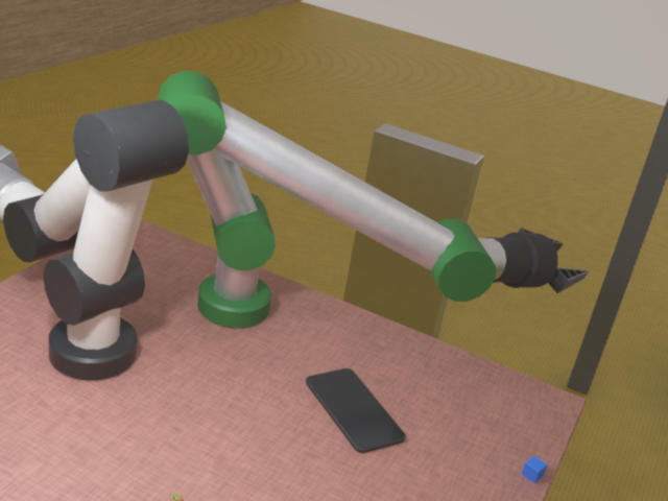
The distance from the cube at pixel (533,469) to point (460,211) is 5 ft.
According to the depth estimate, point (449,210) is 8 ft from the camera.
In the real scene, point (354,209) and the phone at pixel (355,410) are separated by 1 ft, point to point.
